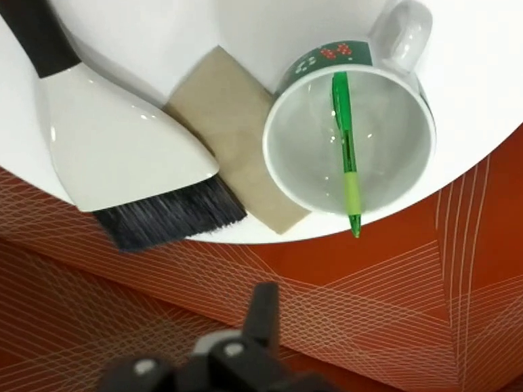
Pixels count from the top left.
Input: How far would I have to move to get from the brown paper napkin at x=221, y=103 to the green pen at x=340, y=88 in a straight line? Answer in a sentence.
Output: The distance of the brown paper napkin at x=221, y=103 from the green pen at x=340, y=88 is about 105 mm.
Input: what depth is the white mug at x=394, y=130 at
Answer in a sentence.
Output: The photo places the white mug at x=394, y=130 at a depth of 401 mm.
